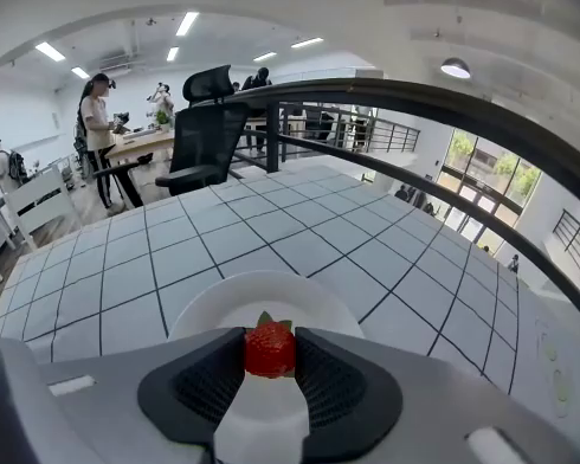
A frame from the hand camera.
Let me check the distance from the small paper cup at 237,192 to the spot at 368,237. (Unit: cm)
not found
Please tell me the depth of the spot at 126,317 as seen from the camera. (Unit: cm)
12.0 centimetres
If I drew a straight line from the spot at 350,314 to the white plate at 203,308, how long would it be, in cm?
12.5 centimetres
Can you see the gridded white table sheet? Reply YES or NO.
YES
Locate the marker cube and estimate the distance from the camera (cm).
marker cube not found
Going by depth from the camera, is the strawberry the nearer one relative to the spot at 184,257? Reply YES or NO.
YES
